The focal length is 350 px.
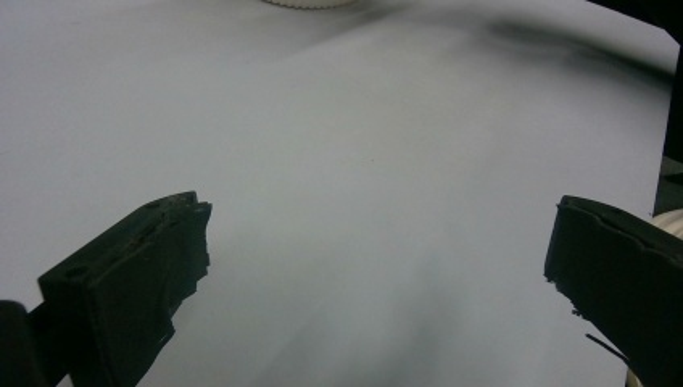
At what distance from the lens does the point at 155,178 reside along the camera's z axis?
174 millimetres

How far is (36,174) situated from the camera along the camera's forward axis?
0.165 metres

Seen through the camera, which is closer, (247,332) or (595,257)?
(595,257)

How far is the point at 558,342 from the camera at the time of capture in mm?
148

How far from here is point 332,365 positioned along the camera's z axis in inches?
5.08

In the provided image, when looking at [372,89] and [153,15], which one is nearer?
[372,89]

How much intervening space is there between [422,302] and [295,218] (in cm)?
7.0

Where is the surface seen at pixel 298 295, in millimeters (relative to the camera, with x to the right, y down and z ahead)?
(-18, 42, 145)

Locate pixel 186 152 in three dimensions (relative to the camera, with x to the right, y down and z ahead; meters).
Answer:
(-0.084, -0.022, 0.189)

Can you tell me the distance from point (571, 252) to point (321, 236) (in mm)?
106

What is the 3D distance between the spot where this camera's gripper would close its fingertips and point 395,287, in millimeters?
55

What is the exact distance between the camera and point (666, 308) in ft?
0.201

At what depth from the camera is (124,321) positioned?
6.0 centimetres

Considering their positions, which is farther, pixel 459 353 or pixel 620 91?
pixel 620 91

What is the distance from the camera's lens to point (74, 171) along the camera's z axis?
0.170m

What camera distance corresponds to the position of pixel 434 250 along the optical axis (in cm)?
17.0

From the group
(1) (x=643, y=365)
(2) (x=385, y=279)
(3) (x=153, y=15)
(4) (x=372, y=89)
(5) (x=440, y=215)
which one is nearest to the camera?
(1) (x=643, y=365)

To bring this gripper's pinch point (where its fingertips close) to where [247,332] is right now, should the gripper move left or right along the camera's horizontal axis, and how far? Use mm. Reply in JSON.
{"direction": "left", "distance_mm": 45}

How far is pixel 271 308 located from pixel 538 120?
23.8 centimetres

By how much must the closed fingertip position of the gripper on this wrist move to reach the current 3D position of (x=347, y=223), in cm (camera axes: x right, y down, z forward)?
(-0.7, 0.7, 6.0)

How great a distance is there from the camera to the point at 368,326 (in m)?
0.141

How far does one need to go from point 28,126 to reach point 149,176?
0.251 feet

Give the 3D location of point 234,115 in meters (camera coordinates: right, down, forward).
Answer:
(-0.066, -0.049, 0.216)

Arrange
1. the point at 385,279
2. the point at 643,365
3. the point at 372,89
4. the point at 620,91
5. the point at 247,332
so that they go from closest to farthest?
the point at 643,365 → the point at 247,332 → the point at 385,279 → the point at 372,89 → the point at 620,91

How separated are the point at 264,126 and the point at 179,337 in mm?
127

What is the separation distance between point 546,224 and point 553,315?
0.055m

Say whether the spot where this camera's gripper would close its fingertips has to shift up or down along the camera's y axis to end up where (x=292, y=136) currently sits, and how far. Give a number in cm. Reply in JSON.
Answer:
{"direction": "up", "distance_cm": 4.2}
